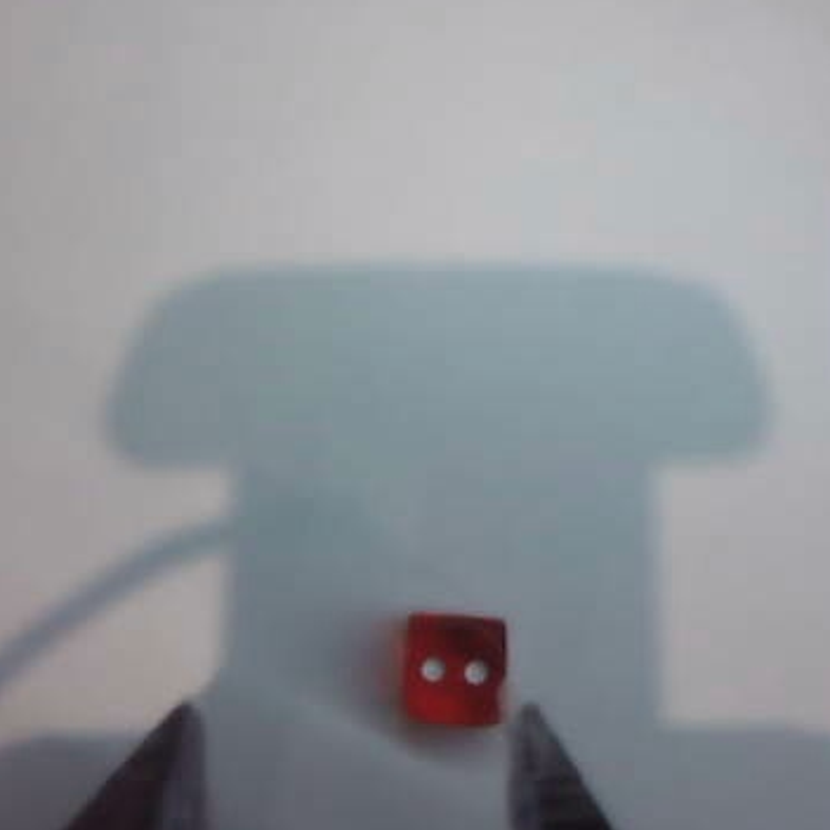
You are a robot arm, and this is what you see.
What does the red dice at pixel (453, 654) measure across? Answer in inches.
0.5 in

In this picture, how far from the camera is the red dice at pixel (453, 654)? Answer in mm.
128 mm

